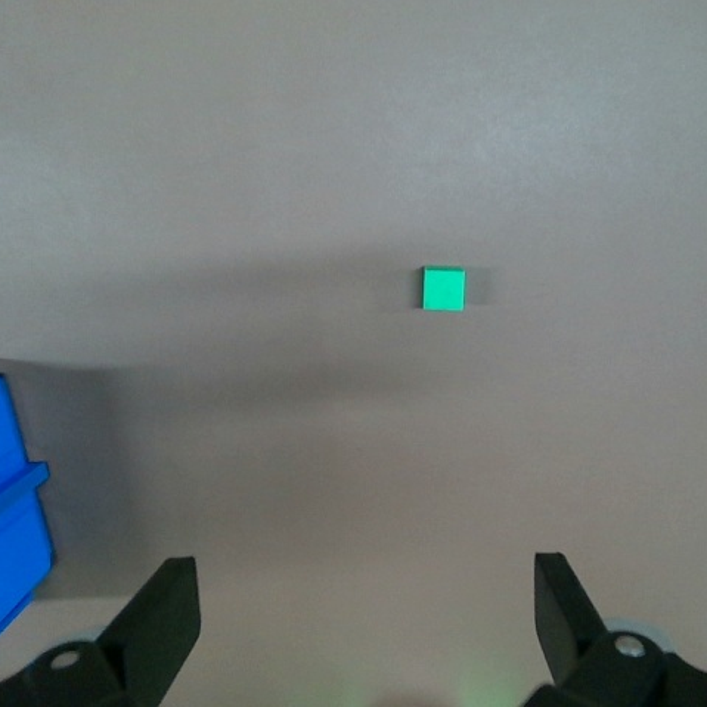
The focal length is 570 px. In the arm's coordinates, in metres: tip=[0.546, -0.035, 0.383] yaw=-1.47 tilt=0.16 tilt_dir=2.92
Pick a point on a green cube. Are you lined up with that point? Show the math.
Green cube: at (443, 290)
Going straight down, the gripper lands at: (409, 309)
Offset right in the picture: about 0.030 m
Offset up in the picture: about 0.022 m
Picture right, in the arm's axes = (cos(yaw), sin(yaw)) = (cos(-1.47), sin(-1.47)) = (0.101, -0.995)
Picture up, in the arm's axes = (-sin(yaw), cos(yaw)) = (0.995, 0.101)
Move = offset right * picture right + offset up * picture up = 0.030 * (0.101, -0.995) + 0.022 * (0.995, 0.101) = (0.025, -0.028) m
New position = tip + move = (0.546, -0.035) + (0.025, -0.028) = (0.571, -0.063) m
Length of the move = sqrt(0.025^2 + (-0.028)^2) = 0.038 m
Lined up (within 0.02 m)? 0.038 >= 0.02, so no
